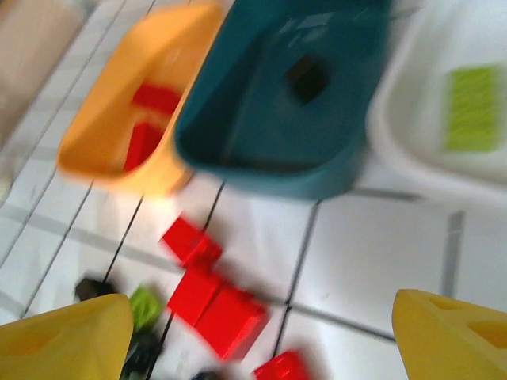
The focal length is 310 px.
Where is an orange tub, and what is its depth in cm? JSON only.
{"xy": [162, 51], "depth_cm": 43.4}
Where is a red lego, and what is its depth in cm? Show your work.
Position in the image: (194, 248)
Edges: (169, 228), (211, 265)
Span in pixels = √((211 − 169)² + (265 − 228)²) = 56 px
Actual span ≈ 4.9 cm
Distance = focal length × actual span / span in pixels = 310 × 4.9 / 56 = 27.1 cm
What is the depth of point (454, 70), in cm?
25.7
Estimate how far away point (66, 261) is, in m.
0.362
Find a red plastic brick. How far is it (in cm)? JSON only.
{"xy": [161, 99], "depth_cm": 37.8}
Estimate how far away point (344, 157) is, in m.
0.196
